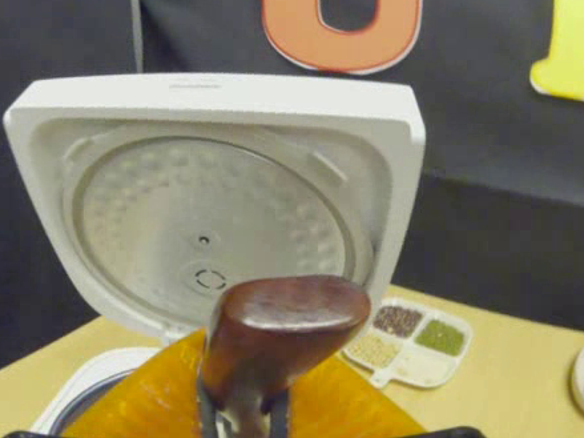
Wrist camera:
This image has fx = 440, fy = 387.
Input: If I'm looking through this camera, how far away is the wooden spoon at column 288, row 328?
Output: Around 3 in.
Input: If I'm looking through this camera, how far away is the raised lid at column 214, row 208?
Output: Around 9 in.
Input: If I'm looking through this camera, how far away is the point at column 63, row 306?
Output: Around 33 in.
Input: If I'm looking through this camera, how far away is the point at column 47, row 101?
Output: Around 7 in.
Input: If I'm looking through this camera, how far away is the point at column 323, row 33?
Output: Around 25 in.
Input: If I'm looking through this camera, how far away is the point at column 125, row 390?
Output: Around 4 in.
